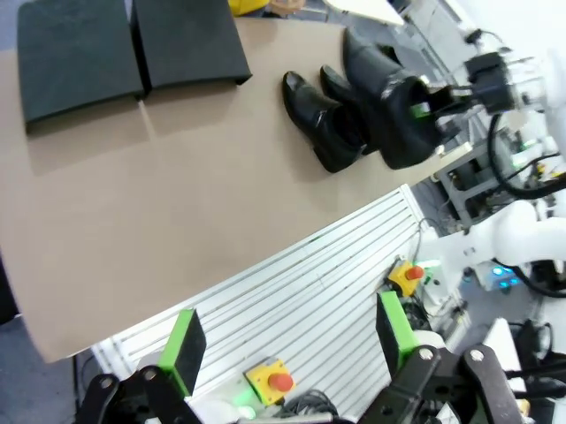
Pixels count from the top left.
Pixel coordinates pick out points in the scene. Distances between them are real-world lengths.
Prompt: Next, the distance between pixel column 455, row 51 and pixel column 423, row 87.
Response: They're about 144.9 inches apart.

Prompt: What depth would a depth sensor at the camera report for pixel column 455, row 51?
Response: That's 121.6 inches.

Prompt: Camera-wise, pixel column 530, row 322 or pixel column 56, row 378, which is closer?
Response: Pixel column 56, row 378 is closest.

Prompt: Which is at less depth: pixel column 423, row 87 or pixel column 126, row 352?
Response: The nearer one is pixel column 423, row 87.

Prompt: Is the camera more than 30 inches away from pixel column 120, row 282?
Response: no

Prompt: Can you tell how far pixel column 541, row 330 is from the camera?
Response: 79.4 inches or so.

